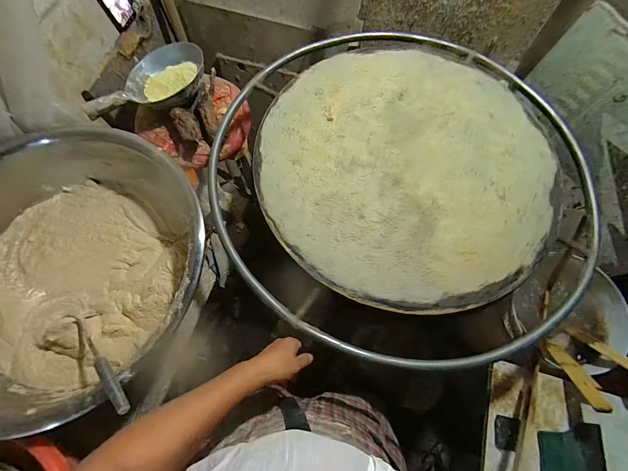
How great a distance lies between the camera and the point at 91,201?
0.750 meters

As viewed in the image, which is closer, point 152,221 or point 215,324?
point 152,221

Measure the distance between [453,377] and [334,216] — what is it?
3.137ft

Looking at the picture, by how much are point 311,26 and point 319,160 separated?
0.641 meters

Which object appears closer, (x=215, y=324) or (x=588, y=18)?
(x=588, y=18)

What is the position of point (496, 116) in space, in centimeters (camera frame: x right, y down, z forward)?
(41.8, -27.3, 66.3)

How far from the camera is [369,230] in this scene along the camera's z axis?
22.01 inches

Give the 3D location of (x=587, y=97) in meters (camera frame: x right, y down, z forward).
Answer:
(0.716, -0.361, 0.759)

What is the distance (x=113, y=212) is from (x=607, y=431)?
1246mm

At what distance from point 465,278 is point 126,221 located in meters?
0.784

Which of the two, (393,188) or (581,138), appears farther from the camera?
(581,138)

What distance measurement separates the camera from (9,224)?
706 millimetres

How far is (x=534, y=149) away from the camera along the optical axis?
63.1cm

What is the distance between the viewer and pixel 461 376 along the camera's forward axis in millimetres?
1116

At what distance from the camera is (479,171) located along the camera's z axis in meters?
0.608

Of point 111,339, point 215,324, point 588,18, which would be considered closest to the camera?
point 111,339

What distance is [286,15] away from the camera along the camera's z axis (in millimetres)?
958

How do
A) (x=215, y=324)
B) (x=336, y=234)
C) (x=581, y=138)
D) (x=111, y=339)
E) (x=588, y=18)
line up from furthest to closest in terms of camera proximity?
(x=215, y=324) > (x=581, y=138) > (x=588, y=18) > (x=111, y=339) > (x=336, y=234)

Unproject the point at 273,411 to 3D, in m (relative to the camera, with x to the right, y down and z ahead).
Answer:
(-0.067, 0.290, 0.479)

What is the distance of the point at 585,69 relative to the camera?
2.432 feet

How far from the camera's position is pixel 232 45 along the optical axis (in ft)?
3.518

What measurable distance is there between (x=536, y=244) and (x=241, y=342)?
1.079 metres

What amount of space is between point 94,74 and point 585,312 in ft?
4.956
